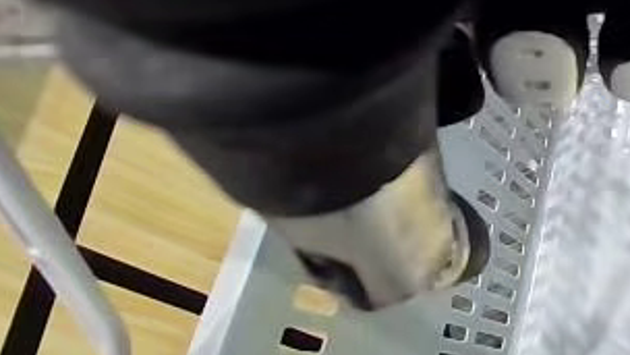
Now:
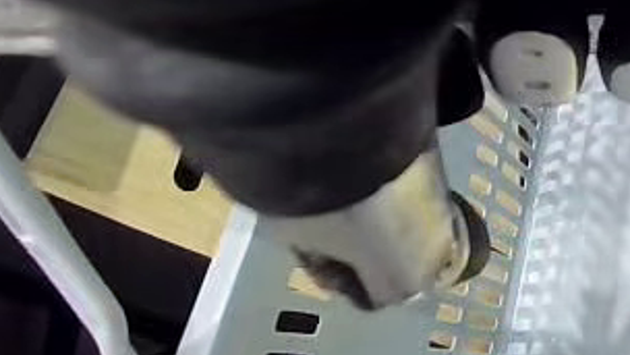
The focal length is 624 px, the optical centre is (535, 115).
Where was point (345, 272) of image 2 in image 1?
on the gripper
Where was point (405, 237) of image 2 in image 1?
on the gripper
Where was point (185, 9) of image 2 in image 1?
on the gripper
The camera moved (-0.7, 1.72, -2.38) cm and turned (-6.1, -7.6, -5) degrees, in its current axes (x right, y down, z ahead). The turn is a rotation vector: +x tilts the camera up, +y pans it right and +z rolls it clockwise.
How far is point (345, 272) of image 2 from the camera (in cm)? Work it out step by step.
In image 1: it moves with the camera, so can't triangulate
Depth ≈ 8.8 cm
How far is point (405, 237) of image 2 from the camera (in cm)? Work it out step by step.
In image 1: it moves with the camera, so can't triangulate
Depth ≈ 8.7 cm
